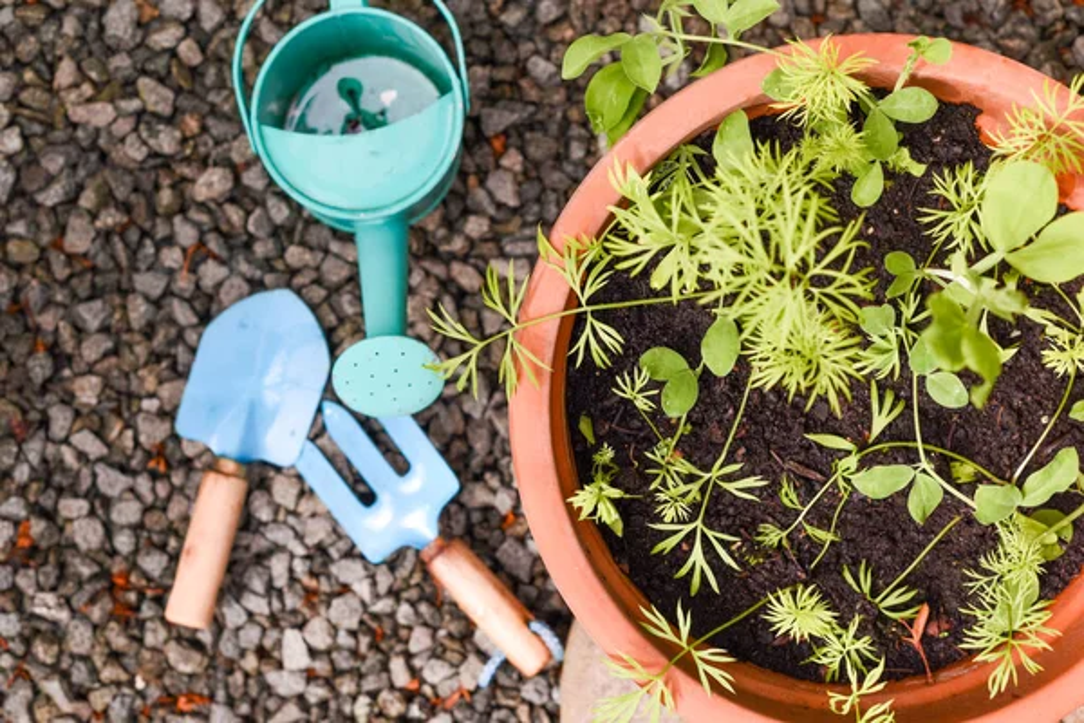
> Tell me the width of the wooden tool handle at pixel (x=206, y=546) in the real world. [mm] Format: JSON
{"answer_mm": 25}
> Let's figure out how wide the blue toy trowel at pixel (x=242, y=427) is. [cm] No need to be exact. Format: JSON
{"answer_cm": 7}
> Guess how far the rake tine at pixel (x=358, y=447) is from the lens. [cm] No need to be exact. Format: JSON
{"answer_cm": 89}
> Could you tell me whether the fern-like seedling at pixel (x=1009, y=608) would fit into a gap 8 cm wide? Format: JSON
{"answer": true}
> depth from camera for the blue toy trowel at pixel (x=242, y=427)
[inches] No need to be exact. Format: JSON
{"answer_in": 35}
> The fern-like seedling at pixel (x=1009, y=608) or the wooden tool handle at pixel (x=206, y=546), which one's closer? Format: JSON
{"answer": "fern-like seedling"}
